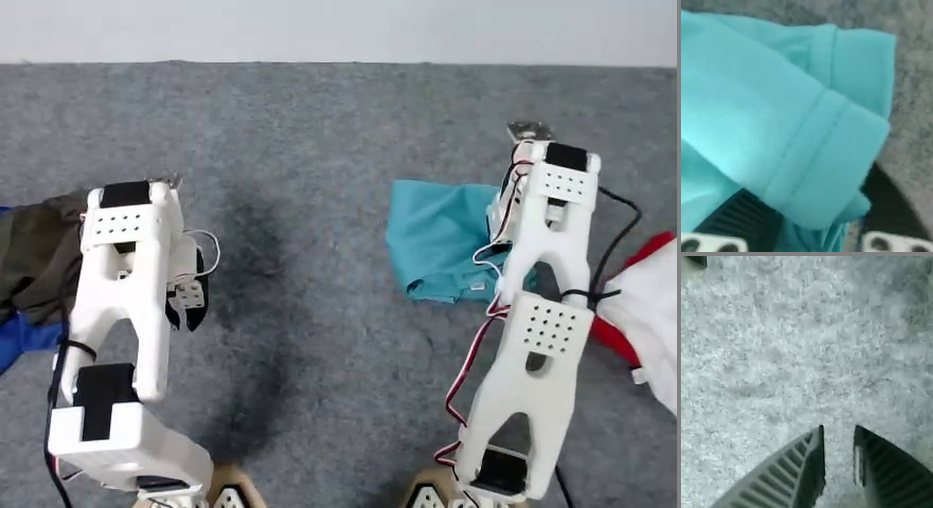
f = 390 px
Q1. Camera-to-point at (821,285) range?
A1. Looks like 13.4 centimetres.

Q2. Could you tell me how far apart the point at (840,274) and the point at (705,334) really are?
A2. That's roughly 5.7 centimetres.

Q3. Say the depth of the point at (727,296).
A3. I'd estimate 14.1 centimetres.

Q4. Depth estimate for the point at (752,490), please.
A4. The point at (752,490) sits about 10.2 centimetres away.

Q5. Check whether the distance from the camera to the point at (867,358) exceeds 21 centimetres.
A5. No.

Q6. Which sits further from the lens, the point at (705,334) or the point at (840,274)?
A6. The point at (705,334) is more distant.

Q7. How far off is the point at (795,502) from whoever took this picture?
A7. Estimated at 9.7 centimetres.

